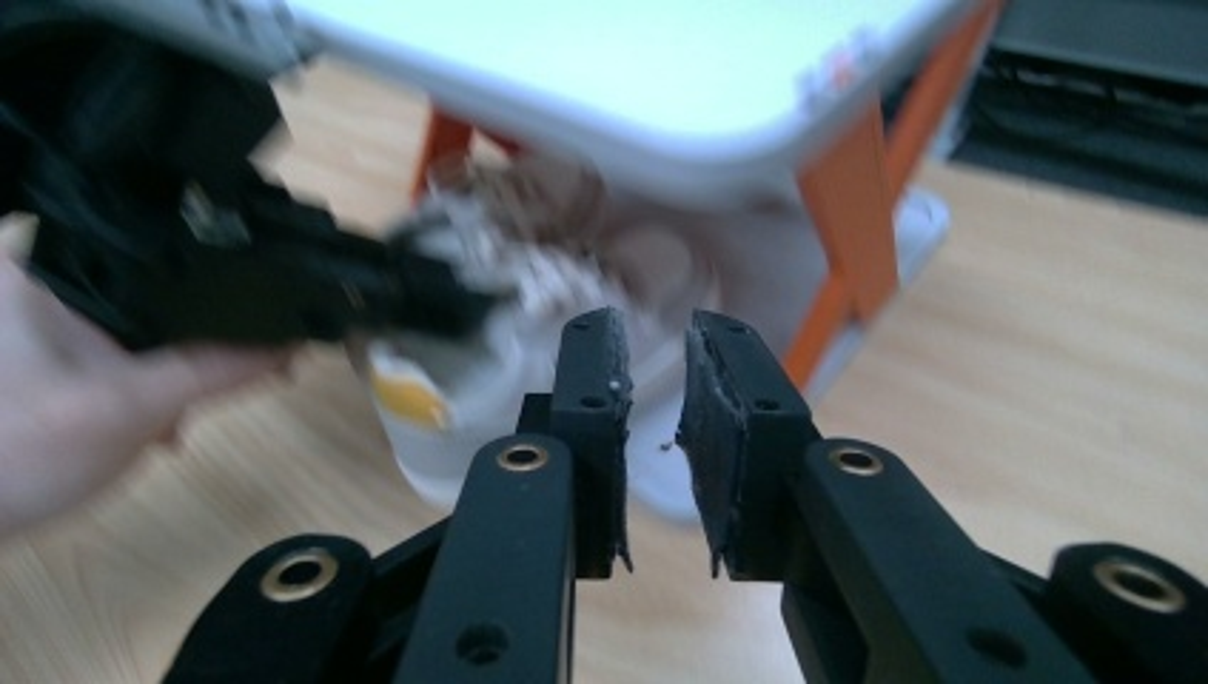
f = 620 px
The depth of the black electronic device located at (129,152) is 154 mm.
